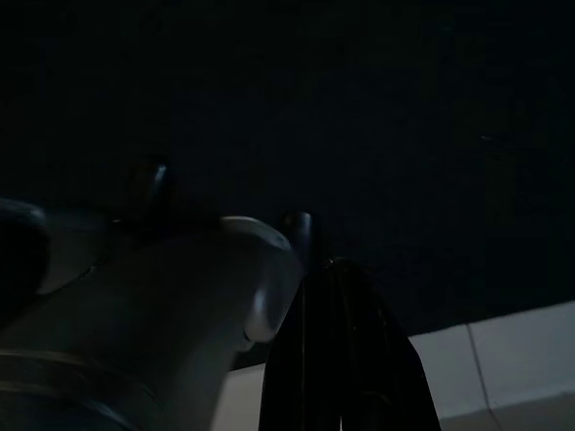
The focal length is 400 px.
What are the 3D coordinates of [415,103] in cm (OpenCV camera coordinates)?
(19.4, -17.0, 58.5)

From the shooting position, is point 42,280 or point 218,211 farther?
point 218,211

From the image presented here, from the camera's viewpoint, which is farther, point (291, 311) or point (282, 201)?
point (282, 201)

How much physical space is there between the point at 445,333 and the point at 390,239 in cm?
18.8

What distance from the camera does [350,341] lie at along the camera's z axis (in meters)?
0.07

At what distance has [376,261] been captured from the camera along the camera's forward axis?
61.7 cm

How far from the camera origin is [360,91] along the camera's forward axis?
1.950 feet

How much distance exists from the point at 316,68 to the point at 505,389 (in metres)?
0.60

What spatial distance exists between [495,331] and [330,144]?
0.41m

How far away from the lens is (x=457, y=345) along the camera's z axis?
25.37 inches

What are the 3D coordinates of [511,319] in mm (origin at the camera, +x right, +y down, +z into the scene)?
(363, 169, 630)

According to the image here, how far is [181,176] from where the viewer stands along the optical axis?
643mm

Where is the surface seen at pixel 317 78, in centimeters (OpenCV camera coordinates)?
(4.7, -21.0, 60.0)

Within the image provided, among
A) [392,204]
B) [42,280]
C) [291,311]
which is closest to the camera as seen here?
[291,311]

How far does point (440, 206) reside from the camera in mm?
597

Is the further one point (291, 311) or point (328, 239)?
point (328, 239)

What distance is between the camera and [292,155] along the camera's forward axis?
61.9 cm

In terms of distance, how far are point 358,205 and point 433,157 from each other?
5.32 inches

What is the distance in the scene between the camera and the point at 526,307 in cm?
59.2

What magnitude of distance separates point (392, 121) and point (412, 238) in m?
0.18

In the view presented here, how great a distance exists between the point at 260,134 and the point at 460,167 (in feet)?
1.02

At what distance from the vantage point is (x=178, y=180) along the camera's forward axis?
64.6cm

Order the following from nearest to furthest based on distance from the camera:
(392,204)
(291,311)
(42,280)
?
(291,311) → (42,280) → (392,204)
